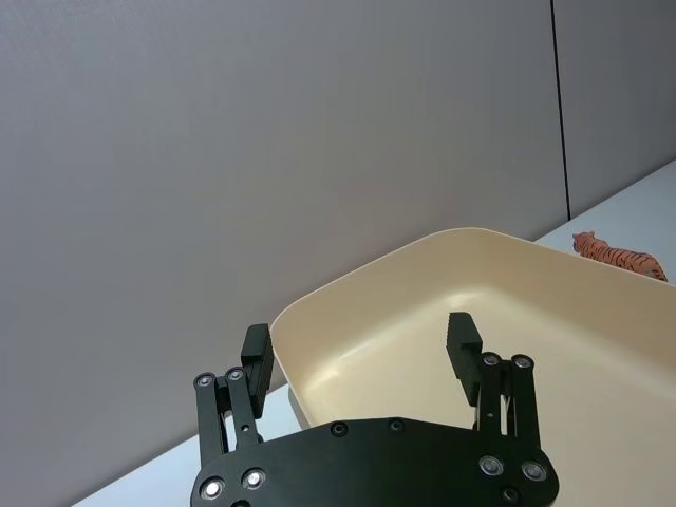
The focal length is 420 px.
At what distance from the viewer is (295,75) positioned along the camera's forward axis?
0.340 metres

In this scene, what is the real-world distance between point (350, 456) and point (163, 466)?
0.289 m

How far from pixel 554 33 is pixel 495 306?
0.327 m

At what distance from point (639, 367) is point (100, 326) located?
1.340 ft

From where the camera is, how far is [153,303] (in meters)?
0.333

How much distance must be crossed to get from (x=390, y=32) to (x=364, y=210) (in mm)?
163

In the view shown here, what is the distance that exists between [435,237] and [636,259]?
177 millimetres

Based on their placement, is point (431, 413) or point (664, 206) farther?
point (664, 206)

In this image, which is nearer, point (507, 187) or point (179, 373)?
point (179, 373)

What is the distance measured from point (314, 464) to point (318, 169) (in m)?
0.290

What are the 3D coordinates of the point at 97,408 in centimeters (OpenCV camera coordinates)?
(-19.4, 12.4, 33.4)

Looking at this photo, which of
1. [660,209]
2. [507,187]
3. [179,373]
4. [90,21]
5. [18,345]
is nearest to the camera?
[90,21]

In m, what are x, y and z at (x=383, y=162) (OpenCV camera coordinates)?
(0.046, -0.091, 0.404)

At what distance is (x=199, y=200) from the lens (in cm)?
32.9

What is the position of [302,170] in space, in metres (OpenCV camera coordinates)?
(-0.030, -0.074, 0.365)

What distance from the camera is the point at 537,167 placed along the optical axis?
1.683ft

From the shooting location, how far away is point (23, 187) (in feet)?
0.889

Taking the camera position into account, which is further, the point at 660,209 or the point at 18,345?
the point at 660,209

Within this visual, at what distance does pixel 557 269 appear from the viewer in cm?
35.1

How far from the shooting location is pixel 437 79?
1.344 feet

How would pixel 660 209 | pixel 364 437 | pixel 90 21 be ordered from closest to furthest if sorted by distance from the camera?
pixel 364 437
pixel 90 21
pixel 660 209

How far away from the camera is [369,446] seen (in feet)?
0.392

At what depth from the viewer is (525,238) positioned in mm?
537
